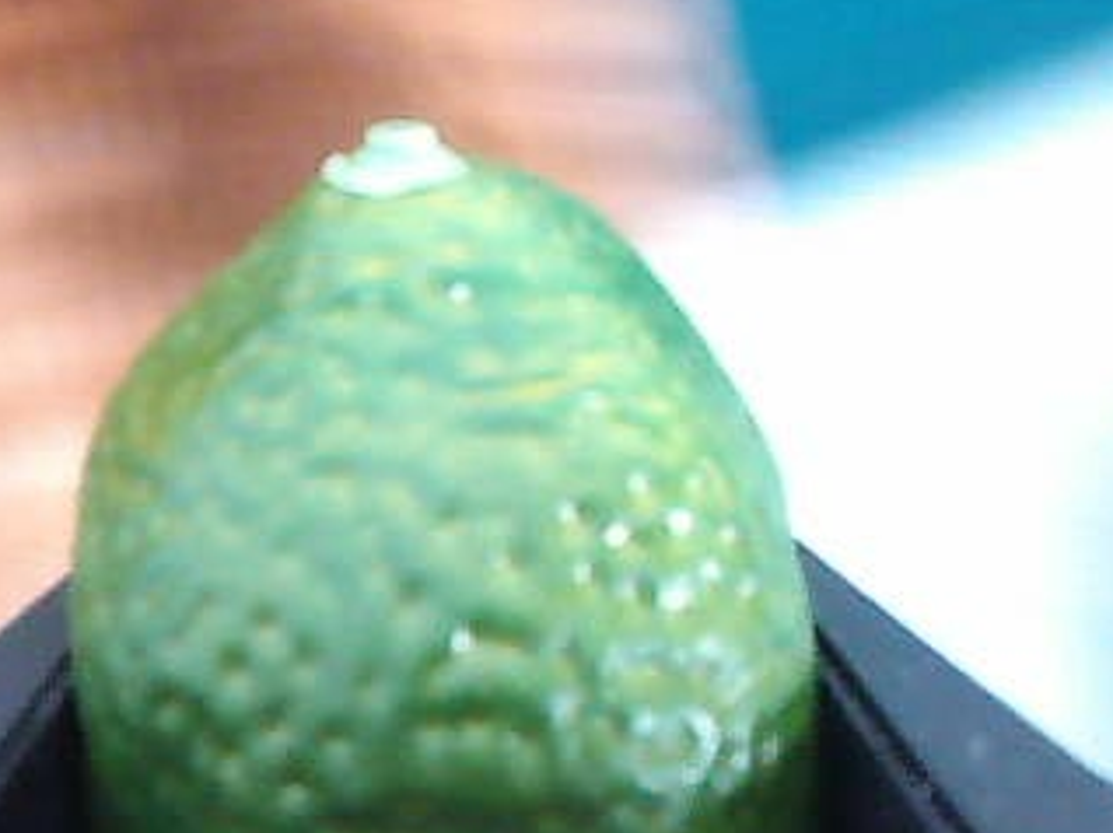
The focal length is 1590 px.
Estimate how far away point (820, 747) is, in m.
0.097
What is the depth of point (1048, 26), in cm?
28.3
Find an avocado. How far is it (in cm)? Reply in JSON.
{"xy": [446, 600], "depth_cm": 8.5}
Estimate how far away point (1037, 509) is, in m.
0.271
